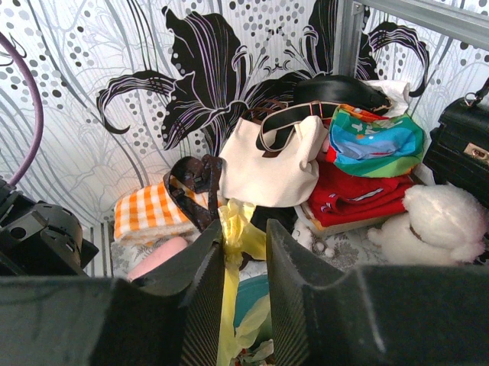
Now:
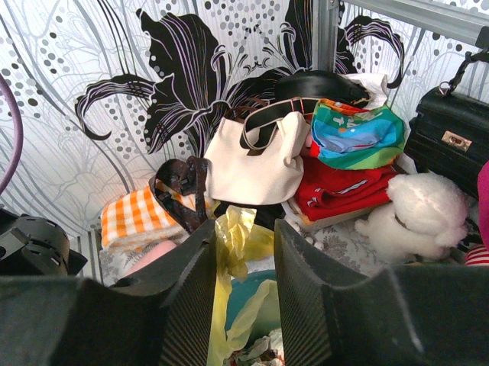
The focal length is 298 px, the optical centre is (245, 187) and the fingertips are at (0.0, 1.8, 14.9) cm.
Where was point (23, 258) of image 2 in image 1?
[41, 241]
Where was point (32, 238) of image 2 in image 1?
[49, 223]
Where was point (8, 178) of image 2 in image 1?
[27, 165]
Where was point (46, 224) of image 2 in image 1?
[62, 212]
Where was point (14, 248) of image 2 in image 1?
[34, 230]
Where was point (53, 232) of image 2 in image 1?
[69, 221]
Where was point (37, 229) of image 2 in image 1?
[54, 216]
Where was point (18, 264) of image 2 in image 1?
[37, 246]
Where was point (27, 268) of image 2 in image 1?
[46, 250]
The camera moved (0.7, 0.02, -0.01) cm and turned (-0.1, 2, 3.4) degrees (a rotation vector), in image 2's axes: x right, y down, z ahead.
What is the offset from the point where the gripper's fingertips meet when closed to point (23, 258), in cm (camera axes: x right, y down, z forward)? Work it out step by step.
Same point in image 1: (41, 241)
Lens distortion: small
With the camera's turn undone = (41, 241) rotated by (0.1, -2, -3.4) degrees = (29, 254)
Disparity in x = 29 - 23 = 6 px, too small to triangulate
Depth: about 14.4 cm
Right of the camera: about -10.9 cm
Down from the camera: about 3.5 cm
From the fingertips = (right, down, depth) - fingertips = (-10.9, 3.5, 14.4) - (0.0, 1.8, 14.9) = (-10.9, 1.7, -0.5) cm
Between the fingers? no
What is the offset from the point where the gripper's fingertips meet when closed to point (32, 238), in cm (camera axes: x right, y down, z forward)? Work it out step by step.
Same point in image 1: (49, 223)
Lens distortion: small
With the camera's turn undone = (49, 223) rotated by (0.1, -2, -3.4) degrees = (36, 235)
Disparity in x = 36 - 32 = 4 px, too small to triangulate
Depth: about 20.3 cm
Right of the camera: about -14.8 cm
Down from the camera: about 3.5 cm
From the fingertips = (right, down, depth) - fingertips = (-14.8, 3.5, 20.3) - (0.0, 1.8, 14.9) = (-14.8, 1.7, 5.4) cm
Between the fingers? no
